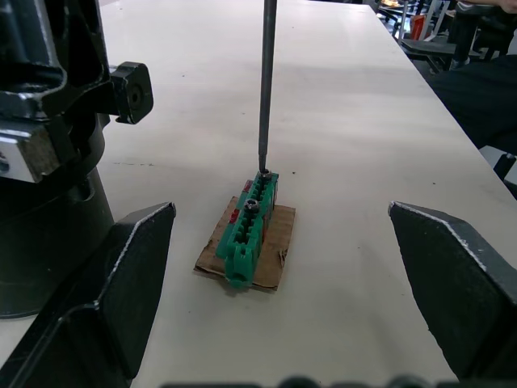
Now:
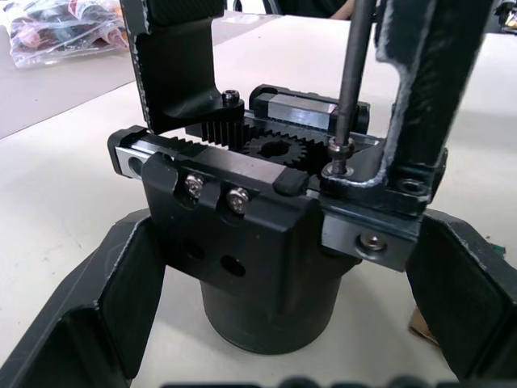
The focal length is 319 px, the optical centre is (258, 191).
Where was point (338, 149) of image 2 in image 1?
out of view
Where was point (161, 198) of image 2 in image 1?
out of view
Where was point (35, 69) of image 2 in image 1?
out of view
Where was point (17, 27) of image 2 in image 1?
out of view
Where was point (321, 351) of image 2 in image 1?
hidden
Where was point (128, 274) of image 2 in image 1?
on the gripper
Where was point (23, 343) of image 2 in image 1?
on the gripper
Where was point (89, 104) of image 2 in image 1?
out of view
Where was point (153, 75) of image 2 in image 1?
out of view
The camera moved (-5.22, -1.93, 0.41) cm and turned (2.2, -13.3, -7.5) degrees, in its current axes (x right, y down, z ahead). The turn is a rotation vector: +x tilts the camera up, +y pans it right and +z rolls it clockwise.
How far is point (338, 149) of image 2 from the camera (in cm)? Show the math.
Same point in image 1: out of view, so can't triangulate
Depth by eye ~ 6.0 cm
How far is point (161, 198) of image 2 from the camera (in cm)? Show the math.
Same point in image 1: out of view, so can't triangulate
Depth by eye ~ 6.6 cm
